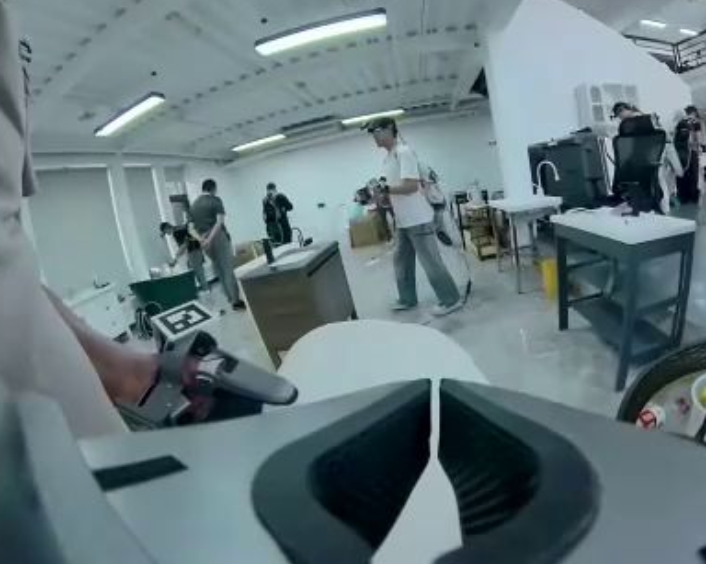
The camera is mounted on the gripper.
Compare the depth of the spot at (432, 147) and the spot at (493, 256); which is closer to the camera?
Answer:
The spot at (493, 256).
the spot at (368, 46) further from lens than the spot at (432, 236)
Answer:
Yes.
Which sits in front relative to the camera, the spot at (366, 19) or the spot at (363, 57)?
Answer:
The spot at (366, 19).
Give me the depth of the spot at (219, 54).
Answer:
2.48 m.
